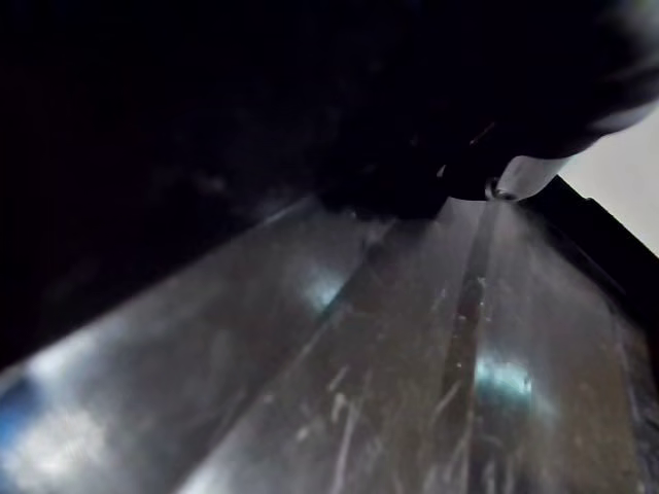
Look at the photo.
distance camera to the spot at pixel (282, 274): 7.3cm
the spot at pixel (196, 437) camera distance: 5.0cm
sensor-to-spot at pixel (316, 289) distance: 7.5cm
farther item, the spot at pixel (436, 419) vs the spot at pixel (555, 342): the spot at pixel (555, 342)
measured depth of the spot at pixel (24, 384): 6.0cm
